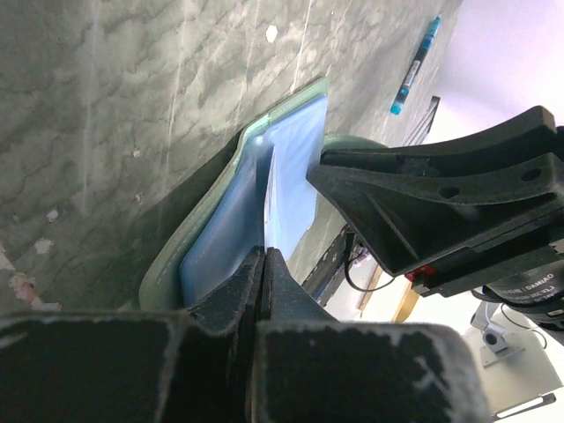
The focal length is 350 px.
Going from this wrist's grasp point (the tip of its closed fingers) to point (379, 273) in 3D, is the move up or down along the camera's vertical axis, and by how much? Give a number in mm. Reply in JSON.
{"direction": "down", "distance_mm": 133}

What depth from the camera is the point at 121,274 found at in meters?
0.12

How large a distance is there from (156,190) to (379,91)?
241mm

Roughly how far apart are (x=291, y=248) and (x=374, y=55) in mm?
153

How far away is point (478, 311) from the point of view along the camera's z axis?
80.2cm

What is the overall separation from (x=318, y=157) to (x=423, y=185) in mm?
66

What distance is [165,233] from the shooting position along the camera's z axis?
0.13 meters

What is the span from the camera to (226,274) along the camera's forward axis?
171 millimetres

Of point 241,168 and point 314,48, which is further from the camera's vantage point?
point 314,48

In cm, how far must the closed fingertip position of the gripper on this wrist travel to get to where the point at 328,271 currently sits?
24.7

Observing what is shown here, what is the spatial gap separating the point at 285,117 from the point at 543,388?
724mm

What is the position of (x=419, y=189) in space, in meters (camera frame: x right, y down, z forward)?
(0.068, -0.012, 0.169)

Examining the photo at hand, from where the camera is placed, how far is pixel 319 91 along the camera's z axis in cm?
19.2

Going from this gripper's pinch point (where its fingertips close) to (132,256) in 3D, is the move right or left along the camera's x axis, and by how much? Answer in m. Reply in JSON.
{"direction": "left", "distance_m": 0.053}

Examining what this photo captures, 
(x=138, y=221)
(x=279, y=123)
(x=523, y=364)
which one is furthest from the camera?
(x=523, y=364)

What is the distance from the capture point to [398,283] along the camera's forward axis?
0.94 metres

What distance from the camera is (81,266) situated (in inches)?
4.07

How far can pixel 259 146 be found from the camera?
15.6 cm

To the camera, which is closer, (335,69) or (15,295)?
(15,295)

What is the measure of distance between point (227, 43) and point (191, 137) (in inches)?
1.37

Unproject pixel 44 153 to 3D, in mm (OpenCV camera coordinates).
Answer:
(-57, -14, 82)

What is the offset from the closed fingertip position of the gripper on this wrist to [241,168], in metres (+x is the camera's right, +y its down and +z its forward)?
(-0.019, -0.038, 0.002)

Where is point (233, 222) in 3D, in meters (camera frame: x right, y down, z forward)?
(-0.022, 0.004, 0.161)

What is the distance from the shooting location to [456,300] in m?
0.93

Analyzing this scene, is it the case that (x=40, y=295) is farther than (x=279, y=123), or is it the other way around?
(x=279, y=123)

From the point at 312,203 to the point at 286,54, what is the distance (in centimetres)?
10.1

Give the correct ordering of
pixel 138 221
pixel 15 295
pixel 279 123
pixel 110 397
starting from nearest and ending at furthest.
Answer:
pixel 110 397
pixel 15 295
pixel 138 221
pixel 279 123
